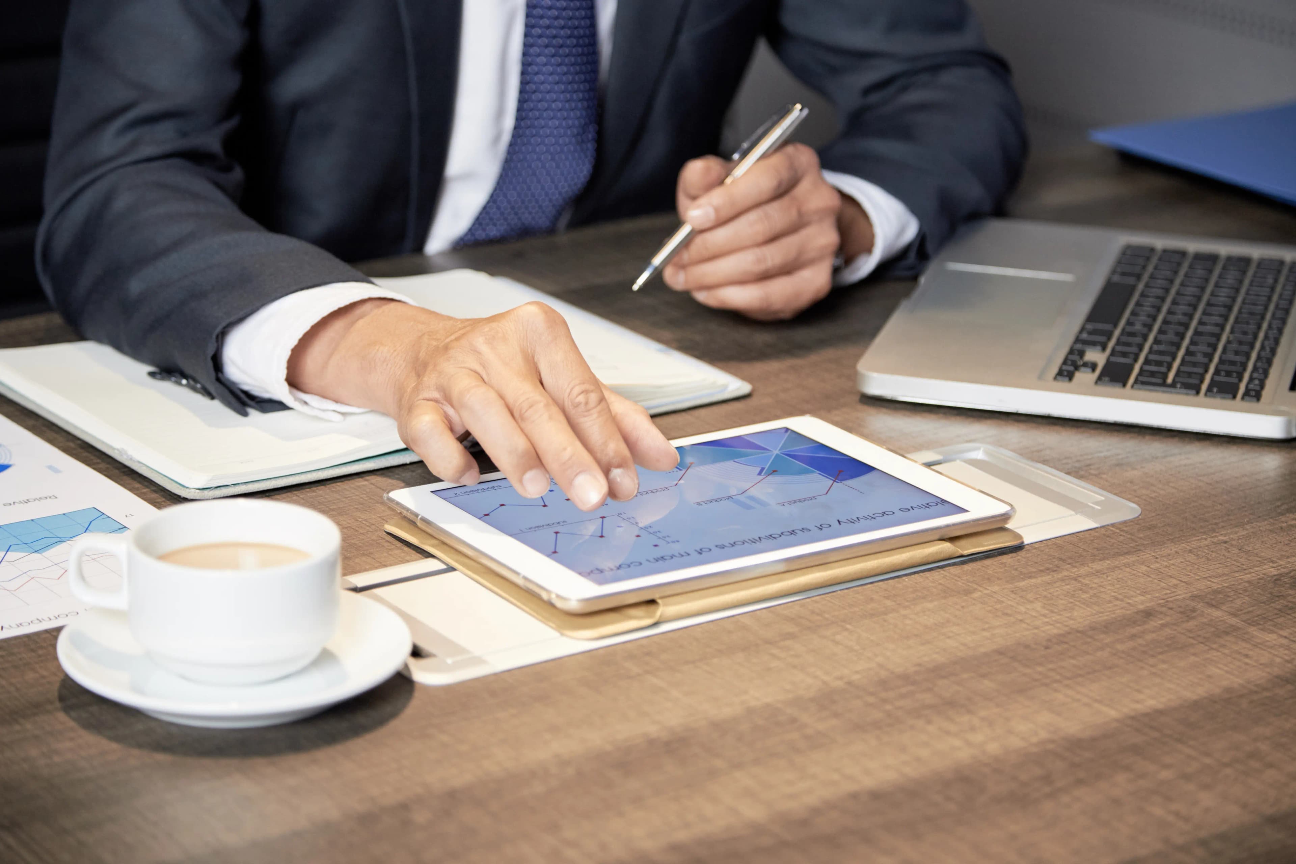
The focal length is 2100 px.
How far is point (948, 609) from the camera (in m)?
0.86
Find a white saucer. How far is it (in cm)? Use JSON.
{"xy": [235, 707], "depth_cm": 74.5}
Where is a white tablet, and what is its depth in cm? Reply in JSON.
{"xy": [708, 516], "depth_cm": 90.9}
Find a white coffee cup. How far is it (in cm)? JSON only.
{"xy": [223, 600], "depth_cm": 73.3}
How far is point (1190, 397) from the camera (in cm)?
107.7
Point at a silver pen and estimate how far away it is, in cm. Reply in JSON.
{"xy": [741, 166], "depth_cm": 124.4}
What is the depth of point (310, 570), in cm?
74.4
